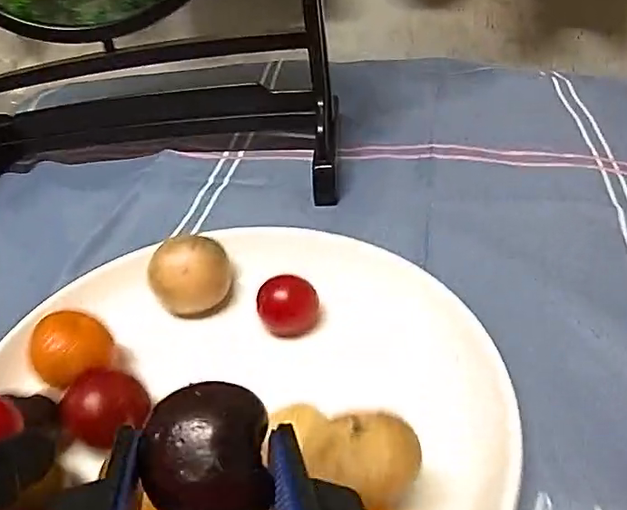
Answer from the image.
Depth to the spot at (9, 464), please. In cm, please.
13.2 centimeters

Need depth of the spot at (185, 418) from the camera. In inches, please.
4.4 inches

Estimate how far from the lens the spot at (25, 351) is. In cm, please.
26.3 centimeters

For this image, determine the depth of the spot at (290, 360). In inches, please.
10.8 inches

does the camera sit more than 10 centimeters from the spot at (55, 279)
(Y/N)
Y

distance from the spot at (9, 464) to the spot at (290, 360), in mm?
161 millimeters

